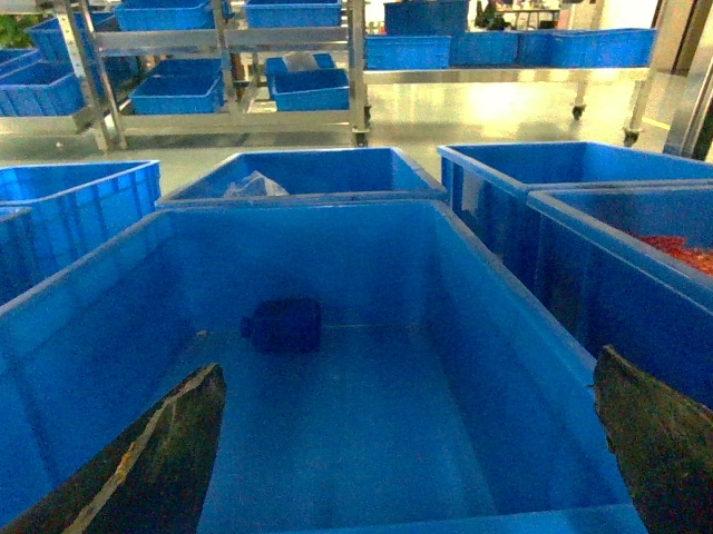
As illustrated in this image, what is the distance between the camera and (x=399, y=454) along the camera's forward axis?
37.4 cm

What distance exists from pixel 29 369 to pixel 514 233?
1.706 feet

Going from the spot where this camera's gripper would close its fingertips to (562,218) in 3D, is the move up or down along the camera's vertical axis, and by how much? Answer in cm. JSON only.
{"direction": "up", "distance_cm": 7.9}

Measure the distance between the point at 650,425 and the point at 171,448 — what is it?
8.5 centimetres

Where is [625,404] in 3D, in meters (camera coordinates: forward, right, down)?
(0.089, 0.052, 0.026)

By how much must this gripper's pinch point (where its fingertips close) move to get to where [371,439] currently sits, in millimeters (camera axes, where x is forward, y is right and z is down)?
(290, -4, 120)

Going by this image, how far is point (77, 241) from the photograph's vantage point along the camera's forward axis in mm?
652

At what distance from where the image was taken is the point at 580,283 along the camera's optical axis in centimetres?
42.2

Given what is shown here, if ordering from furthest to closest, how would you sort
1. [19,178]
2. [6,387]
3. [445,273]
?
[19,178] > [445,273] > [6,387]

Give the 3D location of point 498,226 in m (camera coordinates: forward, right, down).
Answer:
(0.640, 0.189, -0.072)

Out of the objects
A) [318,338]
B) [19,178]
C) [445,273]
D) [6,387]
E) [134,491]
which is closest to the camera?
[134,491]

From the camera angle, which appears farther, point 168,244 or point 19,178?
point 19,178

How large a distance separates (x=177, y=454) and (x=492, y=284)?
0.844 feet

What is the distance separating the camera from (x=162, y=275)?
46.6 centimetres

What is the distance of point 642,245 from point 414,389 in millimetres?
236

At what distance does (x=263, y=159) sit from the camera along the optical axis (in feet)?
3.12

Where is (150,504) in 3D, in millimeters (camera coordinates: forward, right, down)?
(69, -33, 35)

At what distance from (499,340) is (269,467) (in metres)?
0.22

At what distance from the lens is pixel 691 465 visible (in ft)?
0.24

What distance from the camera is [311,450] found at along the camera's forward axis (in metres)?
0.38

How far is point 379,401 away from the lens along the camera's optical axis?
0.43 meters

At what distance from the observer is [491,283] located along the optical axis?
1.004ft

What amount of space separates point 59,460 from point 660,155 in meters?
0.91

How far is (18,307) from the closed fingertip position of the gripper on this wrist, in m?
0.28

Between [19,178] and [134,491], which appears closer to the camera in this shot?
[134,491]

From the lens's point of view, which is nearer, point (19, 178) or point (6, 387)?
point (6, 387)

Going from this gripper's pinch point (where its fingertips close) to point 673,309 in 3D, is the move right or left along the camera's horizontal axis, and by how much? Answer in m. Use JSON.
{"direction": "right", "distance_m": 0.199}
